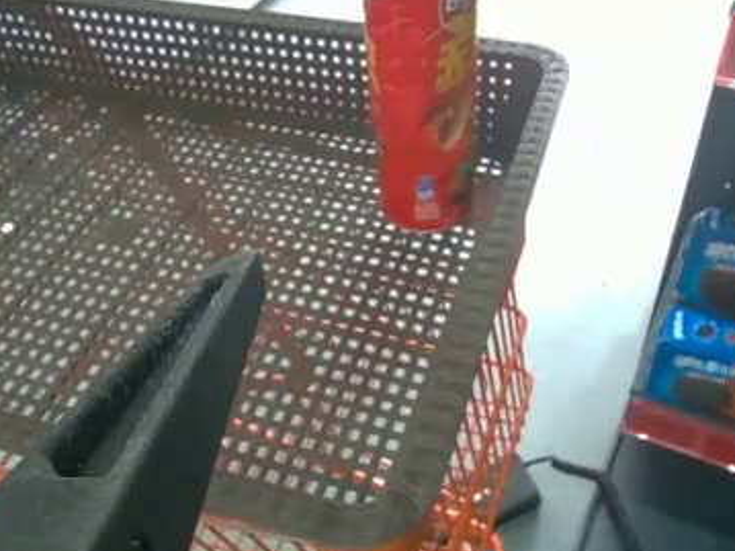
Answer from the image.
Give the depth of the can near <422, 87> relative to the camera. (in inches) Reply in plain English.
The distance between the lens and the can near <422, 87> is 15 inches.
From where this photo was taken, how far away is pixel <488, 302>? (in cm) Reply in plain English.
The estimated depth of pixel <488, 302> from the camera is 33 centimetres.
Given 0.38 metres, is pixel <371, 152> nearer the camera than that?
no
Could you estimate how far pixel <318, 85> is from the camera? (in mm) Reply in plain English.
The distance between the lens and pixel <318, 85> is 522 millimetres.
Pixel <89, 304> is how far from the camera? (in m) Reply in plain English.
The camera is separated from pixel <89, 304> by 0.45 metres.
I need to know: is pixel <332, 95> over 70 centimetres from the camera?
no
